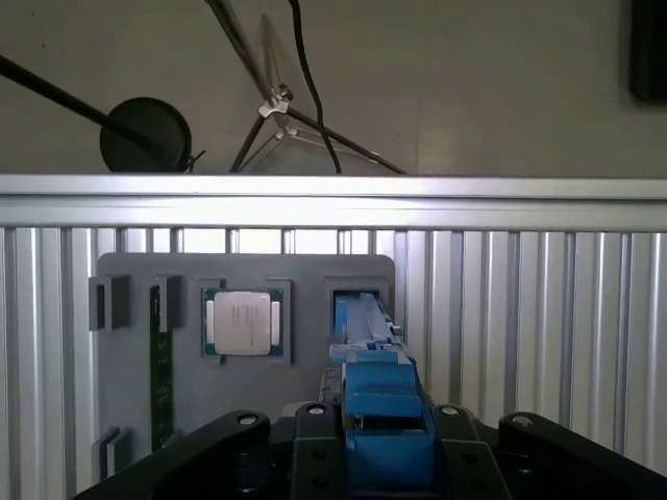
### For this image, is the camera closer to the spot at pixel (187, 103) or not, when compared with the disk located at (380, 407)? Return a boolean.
false

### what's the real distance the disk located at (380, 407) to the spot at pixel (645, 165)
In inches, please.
52.3

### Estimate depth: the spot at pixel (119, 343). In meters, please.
0.282

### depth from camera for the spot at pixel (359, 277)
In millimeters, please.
280

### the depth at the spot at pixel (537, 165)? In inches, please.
43.5

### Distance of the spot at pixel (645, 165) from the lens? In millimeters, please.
1104

